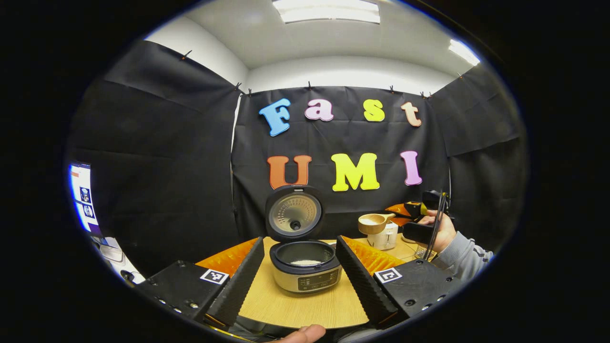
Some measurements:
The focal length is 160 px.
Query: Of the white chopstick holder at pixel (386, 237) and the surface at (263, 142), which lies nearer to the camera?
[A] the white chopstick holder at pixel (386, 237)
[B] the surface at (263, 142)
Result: [A]
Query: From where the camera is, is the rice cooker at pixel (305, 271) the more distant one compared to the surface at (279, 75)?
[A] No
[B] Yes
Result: [A]
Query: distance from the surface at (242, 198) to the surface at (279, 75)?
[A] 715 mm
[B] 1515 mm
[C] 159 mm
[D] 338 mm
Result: [B]
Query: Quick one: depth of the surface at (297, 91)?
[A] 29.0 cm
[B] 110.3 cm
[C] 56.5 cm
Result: [B]
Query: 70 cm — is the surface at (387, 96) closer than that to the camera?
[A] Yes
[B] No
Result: [B]
